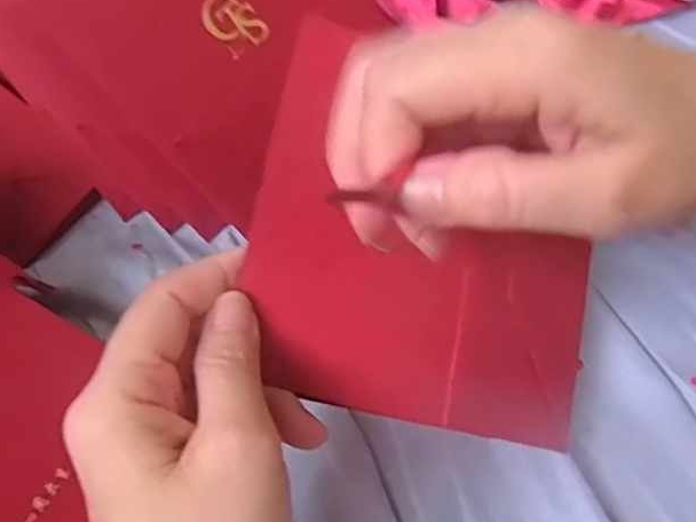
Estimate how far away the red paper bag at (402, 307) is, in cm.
24.8
